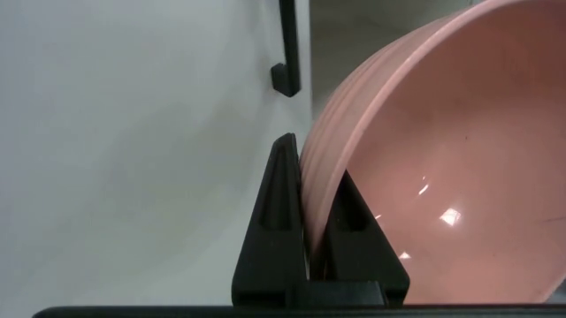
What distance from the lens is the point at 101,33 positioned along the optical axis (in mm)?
137

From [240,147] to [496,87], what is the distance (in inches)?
7.20

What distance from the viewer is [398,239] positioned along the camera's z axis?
0.158 metres

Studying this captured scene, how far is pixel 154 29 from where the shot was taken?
6.00 inches

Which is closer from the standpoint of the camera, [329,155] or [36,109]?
[329,155]

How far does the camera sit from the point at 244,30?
191 millimetres

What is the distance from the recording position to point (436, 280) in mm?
152

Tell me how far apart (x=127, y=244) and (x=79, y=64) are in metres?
0.141

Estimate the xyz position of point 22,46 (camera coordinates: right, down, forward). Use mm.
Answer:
(-109, -50, 121)

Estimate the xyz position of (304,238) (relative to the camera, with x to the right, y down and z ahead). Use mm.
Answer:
(6, 22, 90)

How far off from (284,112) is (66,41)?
6.80 inches

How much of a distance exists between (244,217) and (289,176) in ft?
0.773

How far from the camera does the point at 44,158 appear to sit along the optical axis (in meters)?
0.150

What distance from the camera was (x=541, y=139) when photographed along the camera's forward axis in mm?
137

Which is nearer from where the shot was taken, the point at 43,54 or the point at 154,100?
the point at 43,54

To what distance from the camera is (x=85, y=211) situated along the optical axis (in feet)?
0.602

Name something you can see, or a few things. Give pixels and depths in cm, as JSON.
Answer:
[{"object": "bowl", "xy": [443, 151], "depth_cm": 15.4}]
